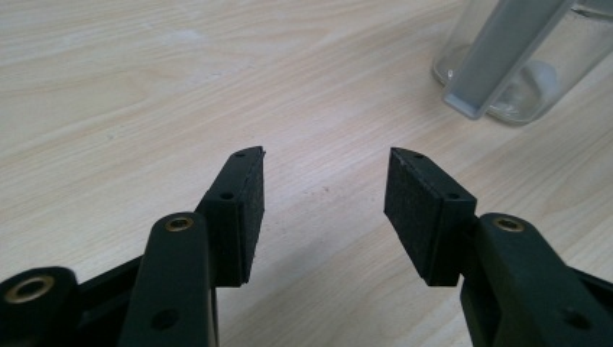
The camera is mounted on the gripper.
Prompt: Depth reading at the spot at <265, 289>? Use inches. Just the number.
Response: 4.8

Prompt: Depth reading at the spot at <230, 331>? Use inches. Just the number.
Response: 4.5

Prompt: Depth reading at the spot at <567, 31>? Use inches. Just the number.
Response: 5.6

Prompt: Depth reading at the spot at <502, 253>? Use inches. Just the number.
Response: 2.4

Prompt: Depth reading at the spot at <200, 110>? Use inches. Just the number.
Response: 6.6

